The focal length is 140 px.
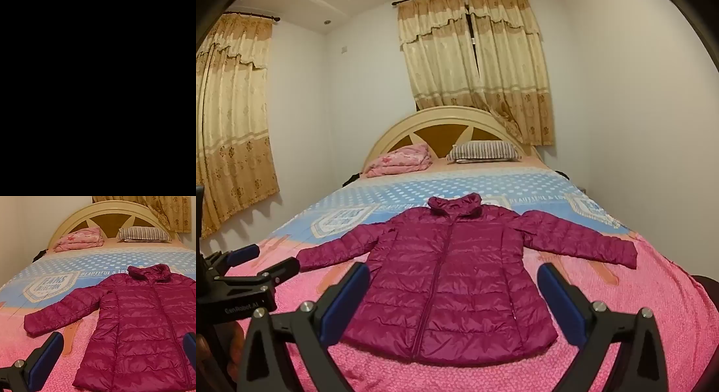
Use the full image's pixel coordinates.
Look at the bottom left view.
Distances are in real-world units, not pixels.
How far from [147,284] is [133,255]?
0.52 m

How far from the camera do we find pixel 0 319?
523 mm

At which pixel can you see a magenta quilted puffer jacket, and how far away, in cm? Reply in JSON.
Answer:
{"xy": [144, 324], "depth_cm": 37.4}

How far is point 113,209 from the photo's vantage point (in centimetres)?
165.1

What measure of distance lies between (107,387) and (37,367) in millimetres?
215

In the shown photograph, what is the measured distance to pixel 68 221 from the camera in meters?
1.81

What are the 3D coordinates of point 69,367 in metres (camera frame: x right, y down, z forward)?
(-0.074, 0.176, 0.308)

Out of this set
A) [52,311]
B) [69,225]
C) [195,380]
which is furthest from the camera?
[69,225]

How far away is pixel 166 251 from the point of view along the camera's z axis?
1.12m

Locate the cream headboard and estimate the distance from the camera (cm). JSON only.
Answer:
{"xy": [112, 210], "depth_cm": 165.7}

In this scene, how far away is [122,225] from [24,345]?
1811mm

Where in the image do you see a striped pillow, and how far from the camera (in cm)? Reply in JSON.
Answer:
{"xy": [142, 234], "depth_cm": 148.5}

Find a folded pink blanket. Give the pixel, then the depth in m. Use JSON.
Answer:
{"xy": [79, 240], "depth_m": 1.501}

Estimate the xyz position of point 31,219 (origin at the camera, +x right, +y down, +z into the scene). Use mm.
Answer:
(-1115, -1154, 1885)

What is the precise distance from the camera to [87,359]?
301 millimetres

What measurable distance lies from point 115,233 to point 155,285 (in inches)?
57.31

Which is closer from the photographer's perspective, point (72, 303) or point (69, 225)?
point (72, 303)

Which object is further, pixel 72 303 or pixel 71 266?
pixel 71 266

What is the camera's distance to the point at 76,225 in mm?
1827

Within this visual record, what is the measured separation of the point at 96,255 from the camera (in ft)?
3.81

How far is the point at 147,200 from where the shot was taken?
1.52m
